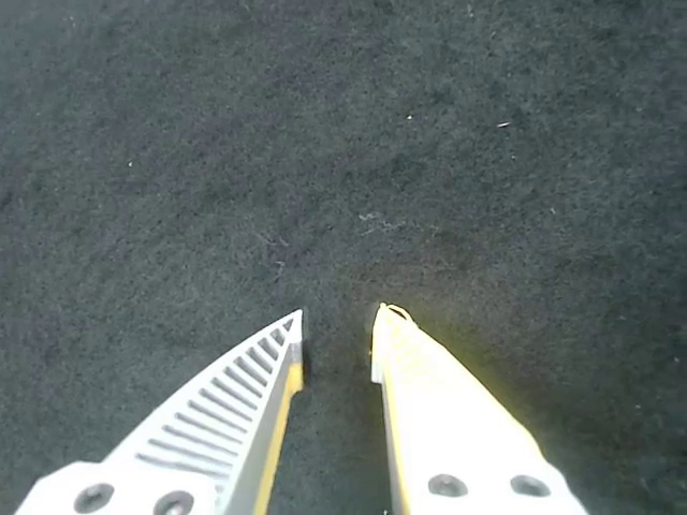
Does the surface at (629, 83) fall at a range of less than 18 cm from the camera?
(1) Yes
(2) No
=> 1
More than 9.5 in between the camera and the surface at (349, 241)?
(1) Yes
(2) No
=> 2
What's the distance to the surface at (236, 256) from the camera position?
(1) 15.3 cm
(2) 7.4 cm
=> 1
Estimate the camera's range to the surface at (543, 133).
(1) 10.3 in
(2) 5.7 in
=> 2
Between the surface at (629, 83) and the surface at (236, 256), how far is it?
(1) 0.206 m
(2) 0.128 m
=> 2
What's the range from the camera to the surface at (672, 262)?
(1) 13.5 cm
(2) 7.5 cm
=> 1
